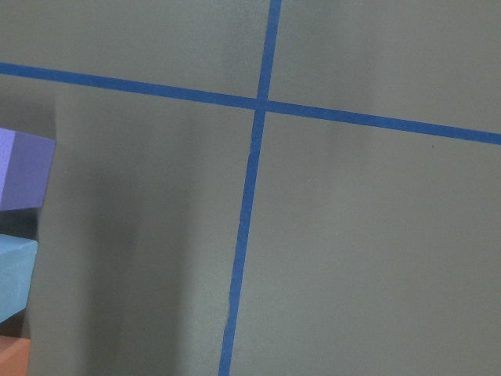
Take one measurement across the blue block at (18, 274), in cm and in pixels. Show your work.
Real size: about 6.6 cm
Endpoints: (18, 237), (18, 312)
Size in pixels = 312 - 237 = 75 px
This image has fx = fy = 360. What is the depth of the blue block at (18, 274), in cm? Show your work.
Distance from the camera = focal length * real size / size in pixels = 360 * 6.6 / 75 = 31.7 cm
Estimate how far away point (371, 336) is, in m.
0.338
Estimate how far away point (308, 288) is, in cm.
33.5
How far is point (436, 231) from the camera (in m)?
0.339
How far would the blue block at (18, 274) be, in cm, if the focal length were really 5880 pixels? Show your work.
Distance from the camera = focal length * real size / size in pixels = 5880 * 6.6 / 75 = 517.4 cm
